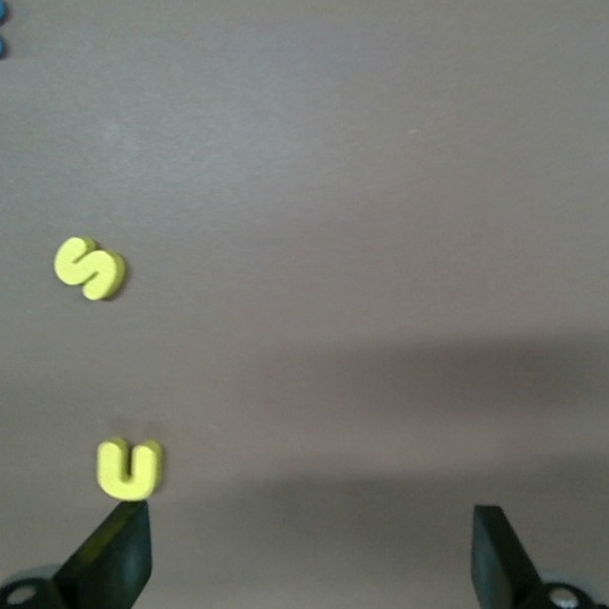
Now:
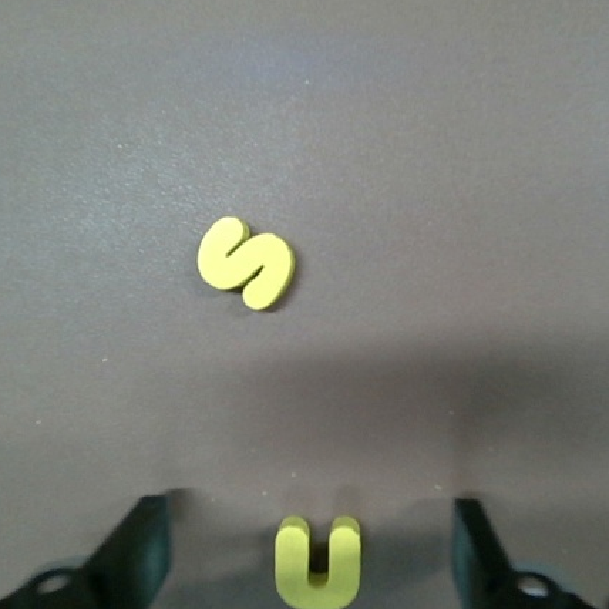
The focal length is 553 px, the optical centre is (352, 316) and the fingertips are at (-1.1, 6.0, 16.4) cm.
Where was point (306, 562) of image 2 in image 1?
[119, 466]
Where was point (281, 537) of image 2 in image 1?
[101, 450]
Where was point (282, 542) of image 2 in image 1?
[102, 453]
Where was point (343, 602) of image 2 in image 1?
[145, 491]
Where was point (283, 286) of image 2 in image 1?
[112, 286]
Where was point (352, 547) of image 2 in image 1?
[149, 457]
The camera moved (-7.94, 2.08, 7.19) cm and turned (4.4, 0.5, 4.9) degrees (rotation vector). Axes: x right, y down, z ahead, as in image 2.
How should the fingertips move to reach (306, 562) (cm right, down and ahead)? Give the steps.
Same point in image 1: (119, 466)
Lens distortion: small
With the camera's turn undone = (119, 466) rotated by (-4.4, -0.5, -4.9) degrees = (123, 534)
Shift in x = 123 - 306 = -183 px
Pixels from centre = 123 - 352 = -229 px
Depth = (focal length * move right - pixels from centre * move ahead) / shift = (553 * (-7.94) - (-229) * 7.19) / (-183) = (-4390.82 - (-1646.51)) / (-183) = -2744.31 / (-183) = 15.0 cm
Right of the camera = (x - centre x) * depth / focal length = (306 - 352) * 15.0 / 553 = -1.2 cm
Down from the camera = (y - centre y) * depth / focal length = (562 - 316) * 15.0 / 553 = 6.7 cm
From the fingertips = (right, down, depth) - fingertips = (-1.2, 6.7, 15.0) - (-1.1, 6.0, 16.4) = (-0.1, 0.7, -1.4) cm
Is that point where the fingertips would close? yes
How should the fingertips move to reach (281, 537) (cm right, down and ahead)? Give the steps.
Same point in image 1: (101, 450)
Lens distortion: small
With the camera's turn undone = (101, 450) rotated by (-4.4, -0.5, -4.9) degrees = (104, 518)
Shift in x = 104 - 281 = -177 px
Pixels from centre = 104 - 352 = -248 px
Depth = (focal length * move right - pixels from centre * move ahead) / shift = (553 * (-7.94) - (-248) * 7.19) / (-177) = (-4390.82 - (-1783.12)) / (-177) = -2607.7 / (-177) = 14.7 cm
Right of the camera = (x - centre x) * depth / focal length = (281 - 352) * 14.7 / 553 = -1.9 cm
Down from the camera = (y - centre y) * depth / focal length = (537 - 316) * 14.7 / 553 = 5.9 cm
From the fingertips = (right, down, depth) - fingertips = (-1.9, 5.9, 14.7) - (-1.1, 6.0, 16.4) = (-0.8, -0.1, -1.7) cm
Is that point where the fingertips would close? yes
